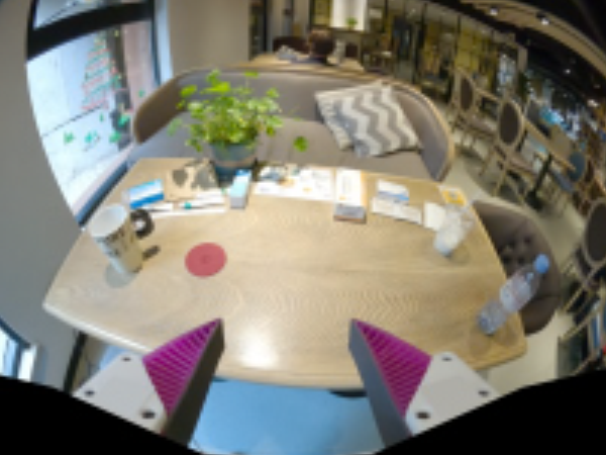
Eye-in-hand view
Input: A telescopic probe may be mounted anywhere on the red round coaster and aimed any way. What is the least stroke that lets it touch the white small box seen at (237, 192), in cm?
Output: Roughly 12.6 cm.
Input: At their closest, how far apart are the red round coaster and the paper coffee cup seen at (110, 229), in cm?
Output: Roughly 9.2 cm.
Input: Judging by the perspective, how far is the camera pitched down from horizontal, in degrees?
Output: Roughly 45 deg.
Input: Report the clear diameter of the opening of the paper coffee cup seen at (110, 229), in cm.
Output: Roughly 8.5 cm.
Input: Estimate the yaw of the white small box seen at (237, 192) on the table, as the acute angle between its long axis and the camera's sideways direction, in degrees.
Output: Roughly 89 deg.
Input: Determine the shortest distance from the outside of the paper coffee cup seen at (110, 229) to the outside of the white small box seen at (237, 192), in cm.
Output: Roughly 23.7 cm.
